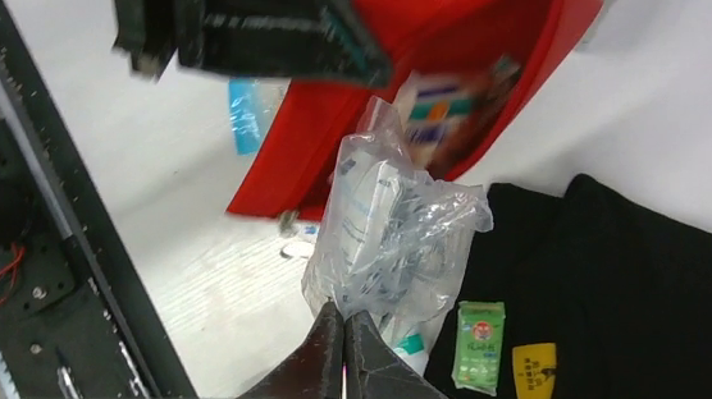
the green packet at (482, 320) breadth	34 mm
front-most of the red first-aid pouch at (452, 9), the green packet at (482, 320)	the red first-aid pouch
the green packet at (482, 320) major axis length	68 mm
